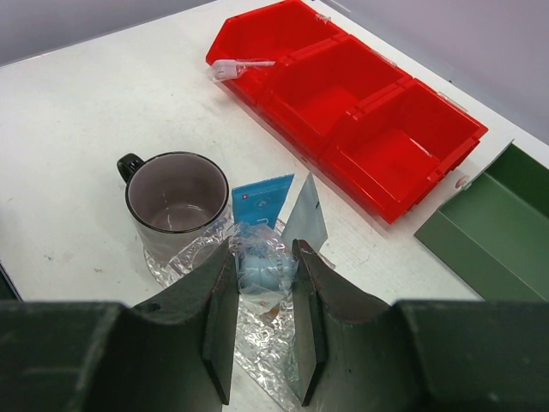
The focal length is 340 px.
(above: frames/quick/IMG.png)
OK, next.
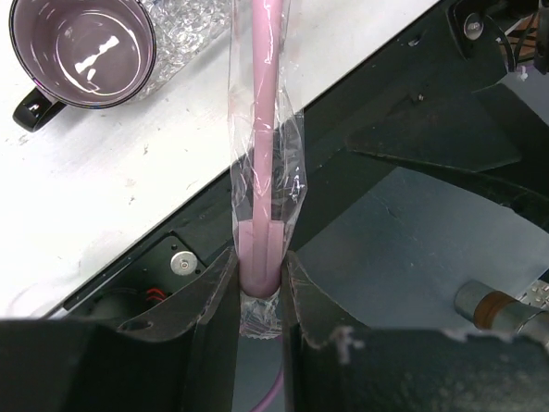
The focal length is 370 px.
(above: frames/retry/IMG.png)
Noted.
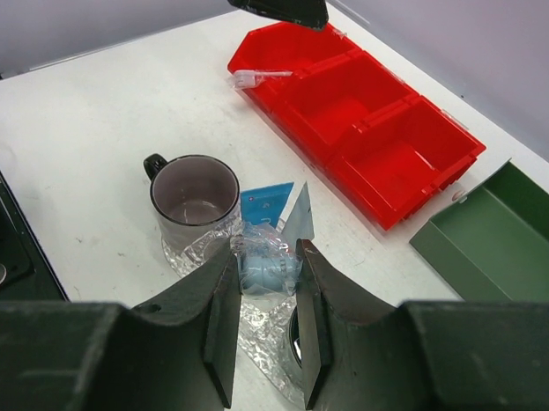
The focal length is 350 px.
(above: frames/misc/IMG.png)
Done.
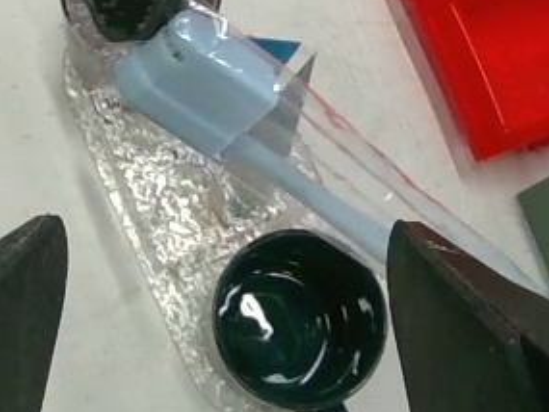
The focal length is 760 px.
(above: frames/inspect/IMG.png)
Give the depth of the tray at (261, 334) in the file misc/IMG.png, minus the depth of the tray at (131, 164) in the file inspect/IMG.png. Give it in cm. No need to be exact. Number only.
-10
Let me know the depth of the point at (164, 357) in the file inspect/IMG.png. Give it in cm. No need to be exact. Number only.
45
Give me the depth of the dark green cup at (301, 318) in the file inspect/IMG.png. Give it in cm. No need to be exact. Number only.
46
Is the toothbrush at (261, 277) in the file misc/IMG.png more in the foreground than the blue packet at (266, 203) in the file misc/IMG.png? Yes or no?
Yes
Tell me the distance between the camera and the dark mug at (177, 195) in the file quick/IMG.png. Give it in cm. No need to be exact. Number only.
36
